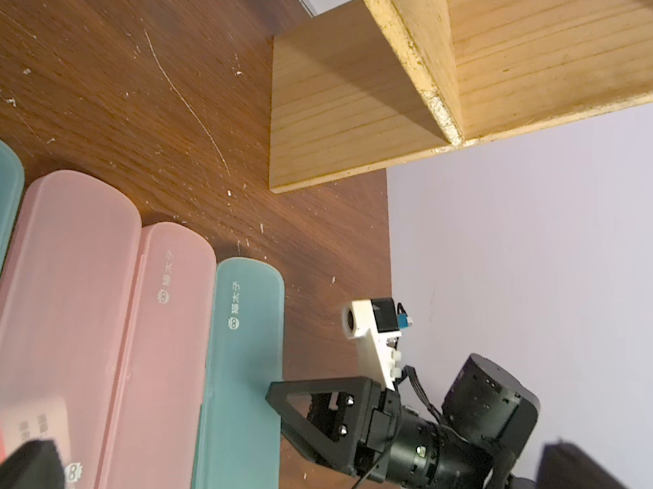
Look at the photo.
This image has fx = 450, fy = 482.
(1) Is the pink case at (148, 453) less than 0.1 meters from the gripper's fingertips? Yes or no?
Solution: no
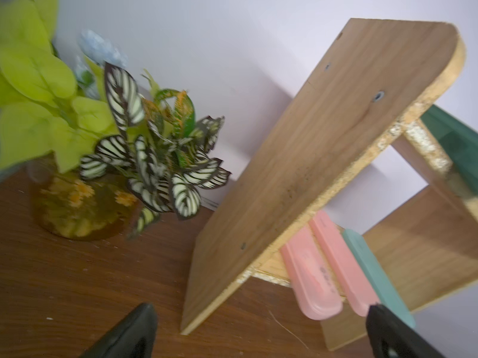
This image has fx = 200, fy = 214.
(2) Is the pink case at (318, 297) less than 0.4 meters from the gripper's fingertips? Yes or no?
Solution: yes
